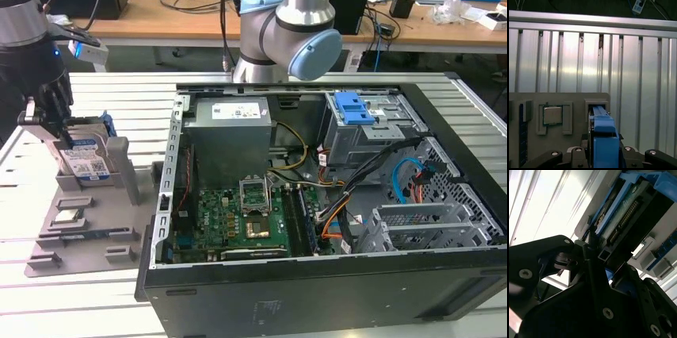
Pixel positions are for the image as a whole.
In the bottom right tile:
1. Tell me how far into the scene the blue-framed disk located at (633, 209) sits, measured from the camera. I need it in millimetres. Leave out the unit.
102
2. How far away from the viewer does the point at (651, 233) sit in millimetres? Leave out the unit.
255
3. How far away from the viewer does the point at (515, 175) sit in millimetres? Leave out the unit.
225
